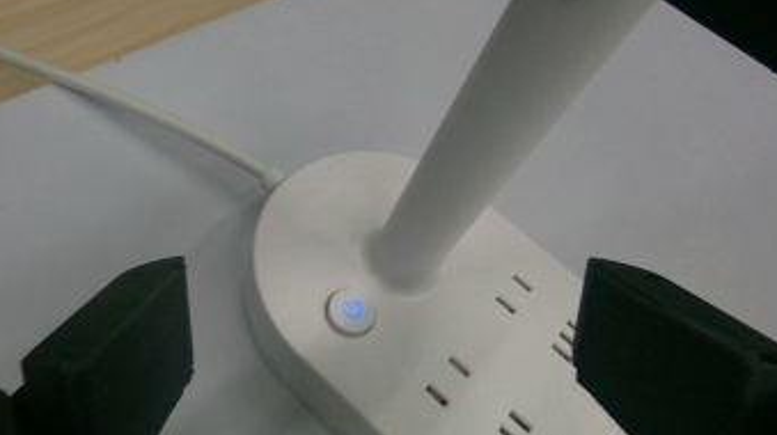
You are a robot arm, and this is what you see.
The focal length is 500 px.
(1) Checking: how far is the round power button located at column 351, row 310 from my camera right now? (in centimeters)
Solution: About 16 cm.
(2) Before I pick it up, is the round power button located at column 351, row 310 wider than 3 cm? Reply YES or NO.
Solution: NO.
